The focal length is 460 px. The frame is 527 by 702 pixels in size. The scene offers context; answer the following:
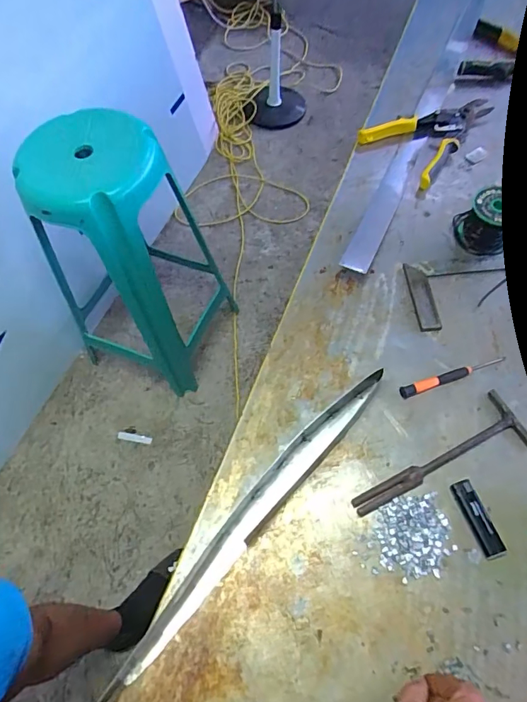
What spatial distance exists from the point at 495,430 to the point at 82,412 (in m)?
1.20

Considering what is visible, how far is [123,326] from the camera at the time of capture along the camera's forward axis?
1.59 meters

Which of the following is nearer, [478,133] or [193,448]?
[478,133]

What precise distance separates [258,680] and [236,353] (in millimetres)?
1056

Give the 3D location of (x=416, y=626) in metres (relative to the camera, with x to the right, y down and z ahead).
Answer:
(0.154, 0.277, 0.465)

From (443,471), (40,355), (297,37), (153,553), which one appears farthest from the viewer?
(297,37)

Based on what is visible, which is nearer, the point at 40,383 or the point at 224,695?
the point at 224,695

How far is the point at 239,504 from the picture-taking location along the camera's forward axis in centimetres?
52.6

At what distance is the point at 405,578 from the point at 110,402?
1.12 meters

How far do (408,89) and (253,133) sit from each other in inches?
49.49

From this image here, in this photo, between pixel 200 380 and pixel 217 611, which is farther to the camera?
pixel 200 380

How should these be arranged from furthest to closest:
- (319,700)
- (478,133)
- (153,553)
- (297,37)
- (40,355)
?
(297,37), (40,355), (153,553), (478,133), (319,700)

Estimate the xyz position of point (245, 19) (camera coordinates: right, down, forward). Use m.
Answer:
(-0.093, -1.719, 2.401)

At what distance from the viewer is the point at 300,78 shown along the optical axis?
2.19m

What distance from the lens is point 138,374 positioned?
145.2 cm

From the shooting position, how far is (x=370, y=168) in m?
0.78

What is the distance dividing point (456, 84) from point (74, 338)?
1172mm

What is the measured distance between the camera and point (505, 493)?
0.53 metres

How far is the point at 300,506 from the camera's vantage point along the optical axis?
1.722 ft

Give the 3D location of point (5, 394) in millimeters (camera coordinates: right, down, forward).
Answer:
(-719, 122, 1292)

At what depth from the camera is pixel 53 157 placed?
2.970ft

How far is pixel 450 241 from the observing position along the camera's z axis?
27.59 inches

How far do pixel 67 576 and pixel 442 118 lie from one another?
1334mm
